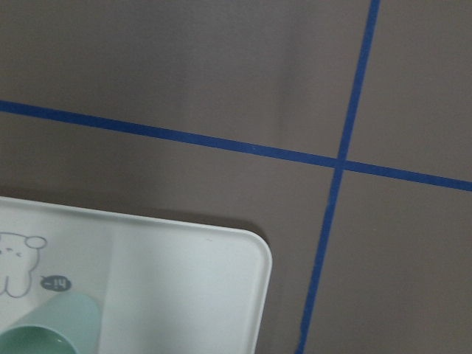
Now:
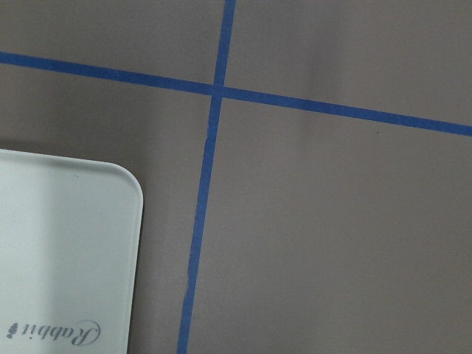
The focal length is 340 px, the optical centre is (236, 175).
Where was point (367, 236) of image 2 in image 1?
[460, 294]
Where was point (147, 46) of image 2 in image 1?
[281, 123]
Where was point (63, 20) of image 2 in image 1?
[207, 98]
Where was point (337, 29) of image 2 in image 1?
[445, 111]
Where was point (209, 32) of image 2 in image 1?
[336, 111]
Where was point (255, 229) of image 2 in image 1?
[364, 288]
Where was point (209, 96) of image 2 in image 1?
[332, 169]
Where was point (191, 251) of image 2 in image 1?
[306, 308]
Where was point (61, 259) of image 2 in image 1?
[190, 315]
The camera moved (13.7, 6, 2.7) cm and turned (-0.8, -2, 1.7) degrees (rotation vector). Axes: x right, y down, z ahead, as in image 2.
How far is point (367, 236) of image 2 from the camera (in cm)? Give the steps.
Same point in image 1: (460, 294)
Lens distortion: small
With the camera's turn undone = (460, 294) rotated by (0.8, 2, -1.7) degrees = (480, 285)
Shift in x = 480 - 367 = 113 px
Pixels from centre = 480 - 236 = 244 px
Depth = (focal length * move right - pixels from centre * move ahead) / shift = (340 * 13.7 - 244 * 2.7) / 113 = (4658 - 658.8) / 113 = 3999.2 / 113 = 35.4 cm
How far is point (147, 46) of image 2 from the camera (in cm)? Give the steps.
Same point in image 1: (281, 123)
Lens distortion: small
With the camera's turn undone = (281, 123) rotated by (0.8, 2, -1.7) degrees = (292, 116)
Shift in x = 292 - 147 = 145 px
Pixels from centre = 292 - 236 = 56 px
Depth = (focal length * move right - pixels from centre * move ahead) / shift = (340 * 13.7 - 56 * 2.7) / 145 = (4658 - 151.2) / 145 = 4506.8 / 145 = 31.1 cm
